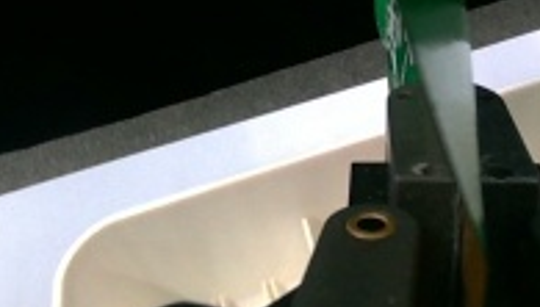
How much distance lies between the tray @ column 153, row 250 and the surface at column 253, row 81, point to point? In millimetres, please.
approx 917 mm
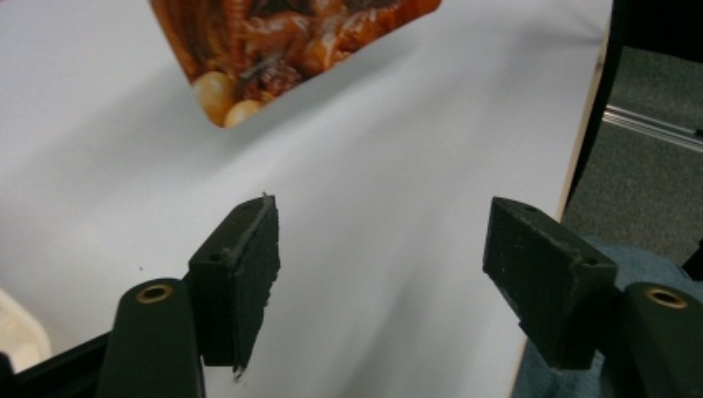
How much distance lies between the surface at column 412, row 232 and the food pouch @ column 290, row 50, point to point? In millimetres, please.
approx 113 mm
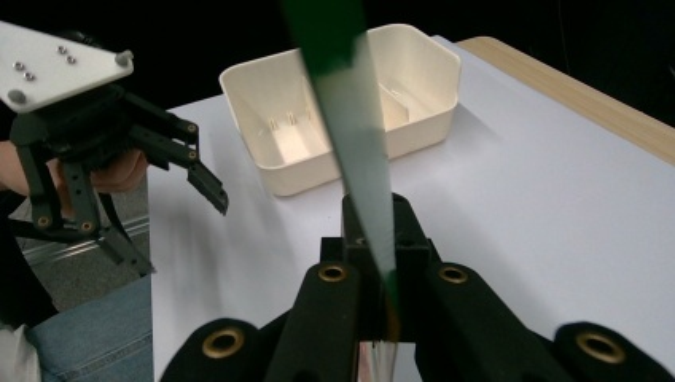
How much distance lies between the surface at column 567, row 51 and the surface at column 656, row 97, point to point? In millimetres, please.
approx 323 mm
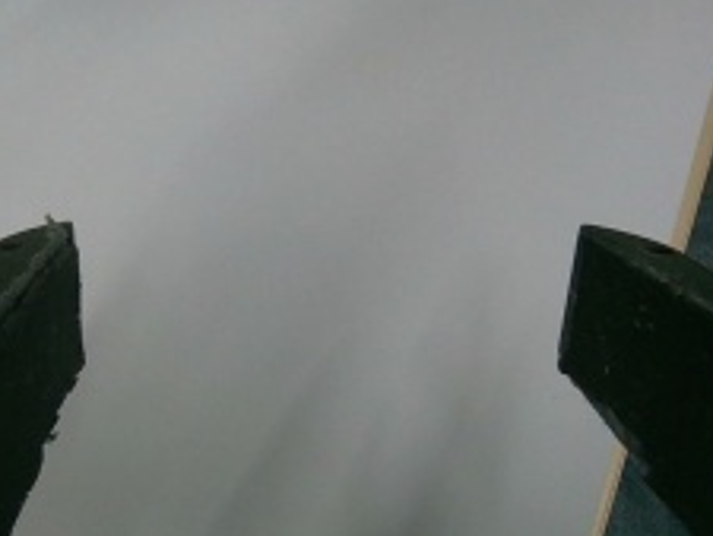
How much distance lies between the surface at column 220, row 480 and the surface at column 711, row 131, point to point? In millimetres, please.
approx 156 mm
